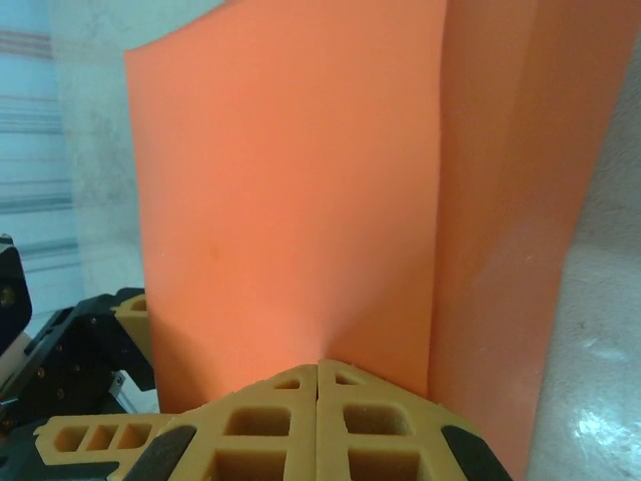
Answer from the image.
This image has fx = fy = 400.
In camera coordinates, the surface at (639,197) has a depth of 10.1cm.
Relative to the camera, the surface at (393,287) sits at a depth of 7.8cm.
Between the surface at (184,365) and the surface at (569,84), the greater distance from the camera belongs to the surface at (184,365).
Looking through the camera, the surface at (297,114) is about 9.0cm away.
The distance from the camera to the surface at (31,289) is 61.3cm.
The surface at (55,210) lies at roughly 60.5cm from the camera.
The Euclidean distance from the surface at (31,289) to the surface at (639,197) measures 74.4cm.
